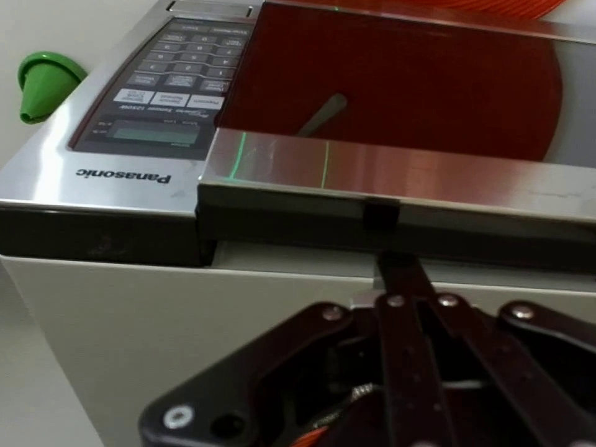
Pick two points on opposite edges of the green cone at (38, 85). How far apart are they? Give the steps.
Real size: about 6.4 cm
Edge pixels: (20, 105), (65, 56)
Apparent size = sqrt((65 - 20)^2 + (105 - 56)^2) = 67 px
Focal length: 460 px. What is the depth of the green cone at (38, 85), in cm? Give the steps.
Depth = focal length * real size / apparent size = 460 * 6.4 / 67 = 43.9 cm
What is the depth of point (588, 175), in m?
0.207
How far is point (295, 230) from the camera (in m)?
0.188
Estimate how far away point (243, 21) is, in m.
0.355
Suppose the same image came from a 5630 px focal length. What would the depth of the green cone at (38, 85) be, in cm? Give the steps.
Depth = focal length * real size / apparent size = 5630 * 6.4 / 67 = 537.8 cm
